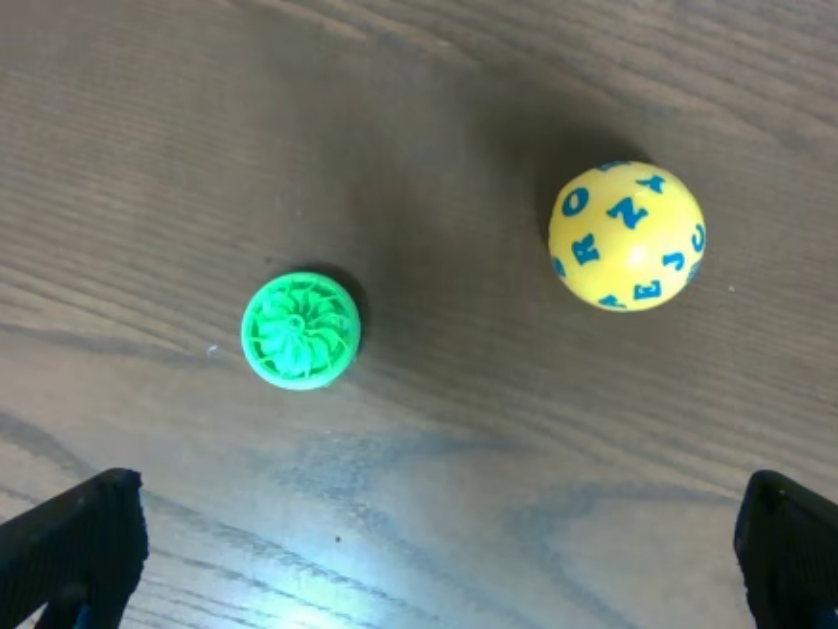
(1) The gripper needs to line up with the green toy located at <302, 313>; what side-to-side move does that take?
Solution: 56 mm to the left.
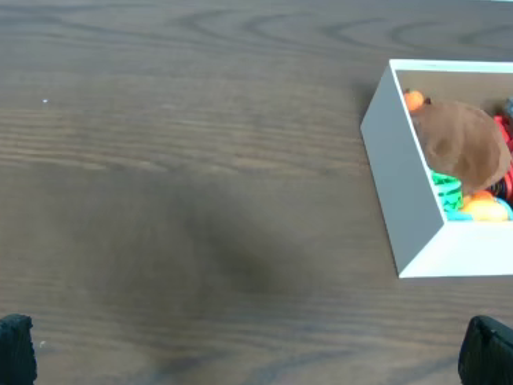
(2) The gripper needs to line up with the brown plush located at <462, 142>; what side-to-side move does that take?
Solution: 203 mm to the right.
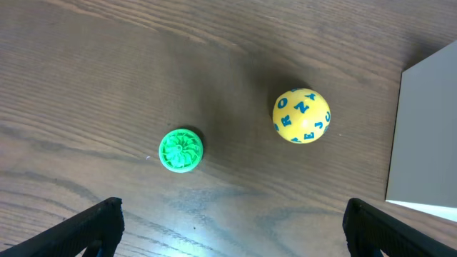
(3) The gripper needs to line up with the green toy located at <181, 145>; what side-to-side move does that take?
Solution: 57 mm to the left.
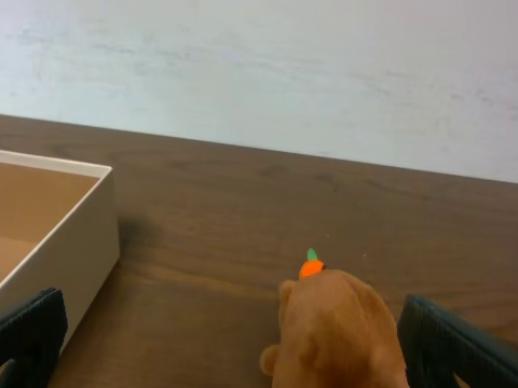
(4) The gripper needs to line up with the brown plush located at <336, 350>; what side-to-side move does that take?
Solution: 56 mm to the right.
